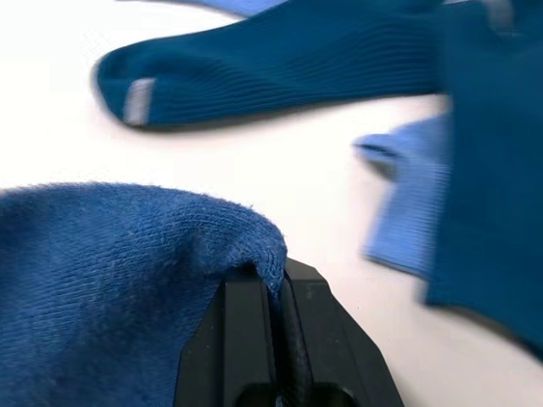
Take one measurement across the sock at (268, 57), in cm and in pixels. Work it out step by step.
Physical span ≈ 17.3 cm
Edge pixels: (97, 80), (436, 36)
Span in the image = √((436 − 97)² + (80 − 36)²) = 342 px
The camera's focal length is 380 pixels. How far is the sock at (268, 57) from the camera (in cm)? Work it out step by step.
Distance from the camera = focal length × physical span / span in the image = 380 × 17.3 / 342 = 19.2 cm
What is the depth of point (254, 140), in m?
0.173
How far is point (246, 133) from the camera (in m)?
0.176
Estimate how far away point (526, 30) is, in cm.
17.9
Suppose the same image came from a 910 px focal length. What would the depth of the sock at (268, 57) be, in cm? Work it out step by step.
Distance from the camera = focal length × physical span / span in the image = 910 × 17.3 / 342 = 46.0 cm
